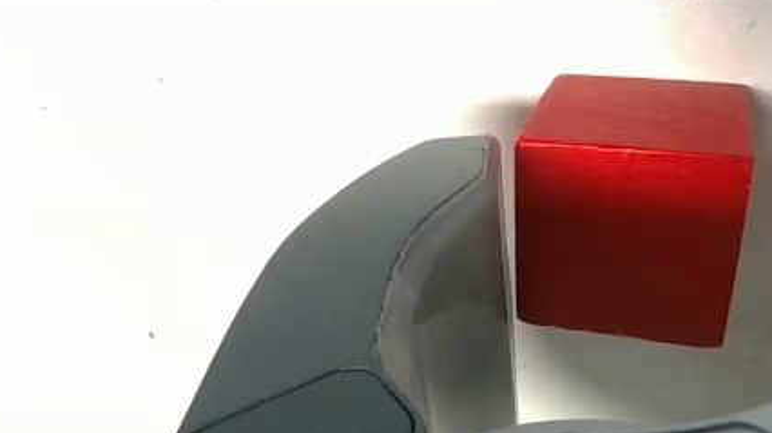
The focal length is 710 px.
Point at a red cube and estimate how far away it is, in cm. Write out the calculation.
Location: (633, 205)
Opposite edges: (515, 201), (746, 217)
Span in the image = √((746 − 515)² + (217 − 201)²) = 232 px
Physical span ≈ 4.0 cm
Depth = focal length × physical span / span in the image = 710 × 4.0 / 232 = 12.2 cm
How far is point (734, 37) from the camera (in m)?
0.143
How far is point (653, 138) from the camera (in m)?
0.121
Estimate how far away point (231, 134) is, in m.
0.189
